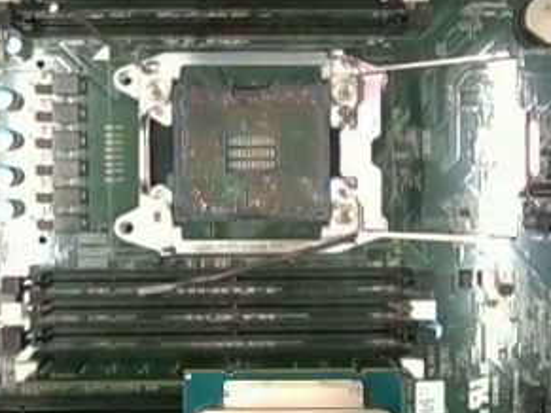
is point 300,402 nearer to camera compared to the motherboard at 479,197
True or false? true
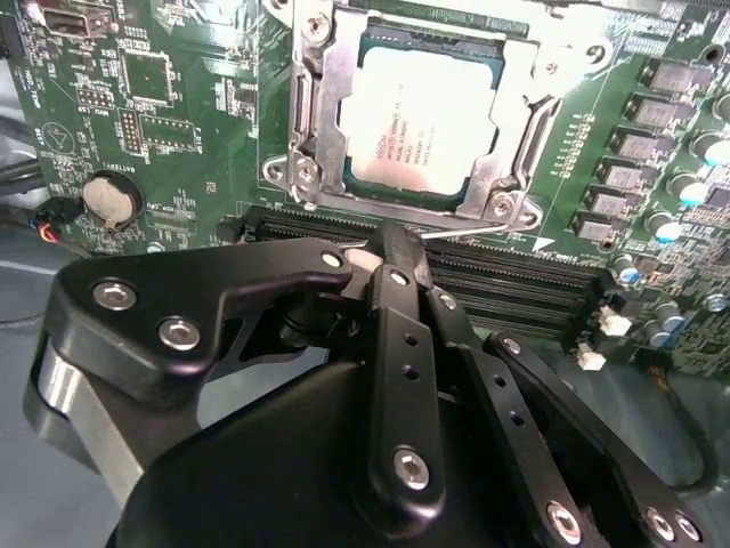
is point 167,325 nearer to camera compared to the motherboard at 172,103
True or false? true
